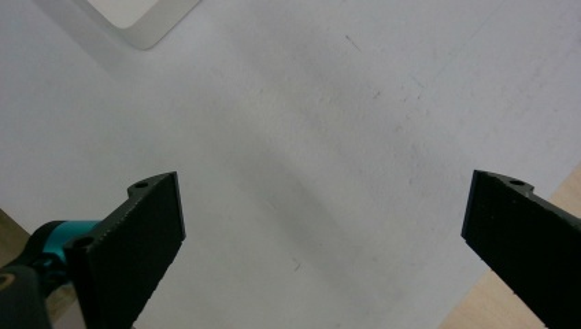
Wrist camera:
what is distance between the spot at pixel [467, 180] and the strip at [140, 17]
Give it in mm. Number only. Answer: 234
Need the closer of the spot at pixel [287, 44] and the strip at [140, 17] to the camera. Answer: strip at [140, 17]
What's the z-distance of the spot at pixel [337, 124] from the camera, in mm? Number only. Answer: 202
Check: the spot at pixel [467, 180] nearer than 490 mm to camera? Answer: yes
